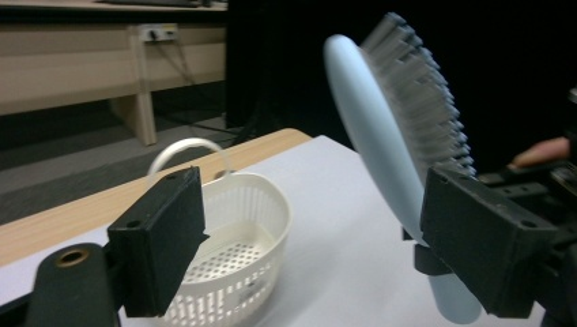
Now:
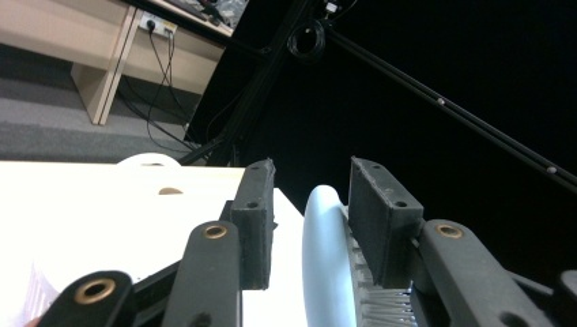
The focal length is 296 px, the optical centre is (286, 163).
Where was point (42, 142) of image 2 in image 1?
[116, 176]
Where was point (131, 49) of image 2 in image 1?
[147, 66]
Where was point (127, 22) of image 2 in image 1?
[132, 42]
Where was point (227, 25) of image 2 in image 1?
[219, 1]
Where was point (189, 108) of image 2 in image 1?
[219, 97]
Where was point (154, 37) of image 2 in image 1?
[161, 45]
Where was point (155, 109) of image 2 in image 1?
[191, 111]
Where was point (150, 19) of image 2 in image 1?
[150, 30]
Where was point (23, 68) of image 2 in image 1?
[76, 122]
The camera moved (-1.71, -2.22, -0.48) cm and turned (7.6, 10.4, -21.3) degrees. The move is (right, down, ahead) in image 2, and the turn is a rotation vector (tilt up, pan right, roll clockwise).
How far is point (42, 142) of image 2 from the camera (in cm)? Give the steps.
Same point in image 1: (116, 176)
Lens distortion: small
Corrected for the turn = (116, 176) rotated by (-7.6, -10.4, 21.3) degrees = (37, 137)
Shift in x = 37 - 42 = -5 px, too small to triangulate
Depth ~ 128.3 cm
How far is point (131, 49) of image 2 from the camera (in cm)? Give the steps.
Same point in image 1: (147, 66)
Lens distortion: small
Corrected for the turn = (147, 66) rotated by (-7.6, -10.4, 21.3) degrees = (126, 45)
Shift in x = 126 - 131 = -5 px, too small to triangulate
Depth ~ 141.6 cm
